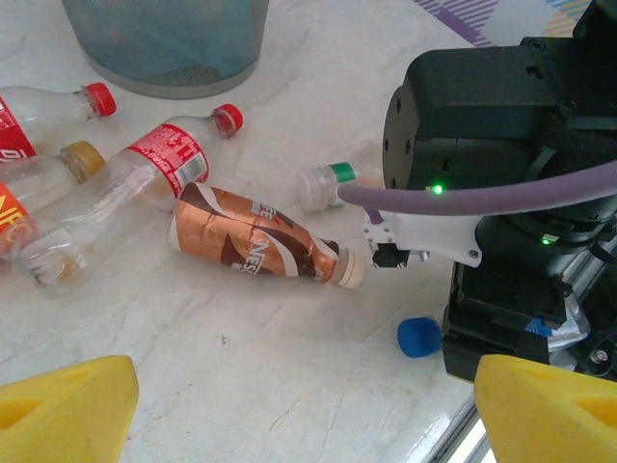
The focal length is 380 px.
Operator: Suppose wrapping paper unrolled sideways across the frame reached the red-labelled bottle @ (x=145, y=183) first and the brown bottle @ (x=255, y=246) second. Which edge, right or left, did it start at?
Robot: Left.
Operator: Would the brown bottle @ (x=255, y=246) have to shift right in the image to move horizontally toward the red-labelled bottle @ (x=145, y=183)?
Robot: No.
